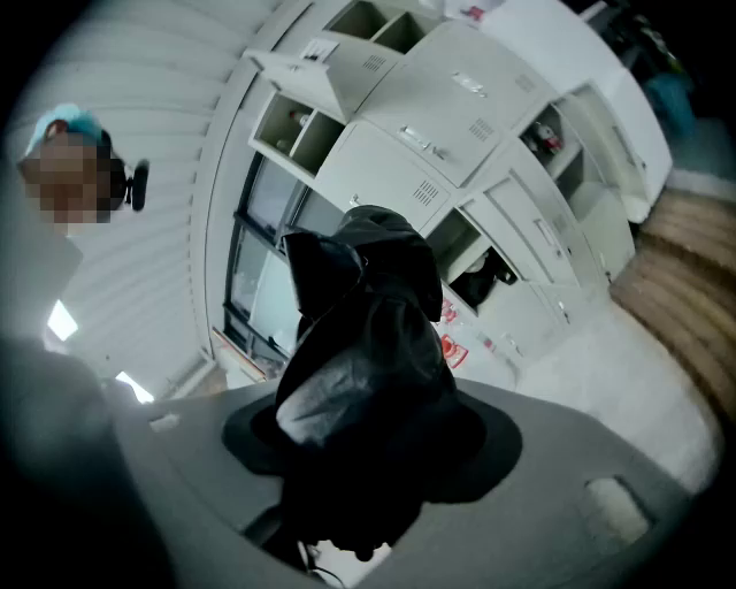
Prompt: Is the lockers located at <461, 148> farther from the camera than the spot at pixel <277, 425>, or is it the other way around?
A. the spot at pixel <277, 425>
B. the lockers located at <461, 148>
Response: B. the lockers located at <461, 148>

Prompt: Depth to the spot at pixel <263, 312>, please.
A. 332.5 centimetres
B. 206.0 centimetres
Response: B. 206.0 centimetres

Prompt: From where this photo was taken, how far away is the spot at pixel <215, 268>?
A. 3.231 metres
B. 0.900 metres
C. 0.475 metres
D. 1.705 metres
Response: D. 1.705 metres

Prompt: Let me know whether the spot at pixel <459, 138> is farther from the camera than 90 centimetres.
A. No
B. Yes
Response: A. No

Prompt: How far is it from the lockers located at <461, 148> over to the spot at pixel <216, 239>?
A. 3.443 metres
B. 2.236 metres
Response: B. 2.236 metres

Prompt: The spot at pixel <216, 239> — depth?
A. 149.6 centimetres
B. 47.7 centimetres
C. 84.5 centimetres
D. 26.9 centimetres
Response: A. 149.6 centimetres

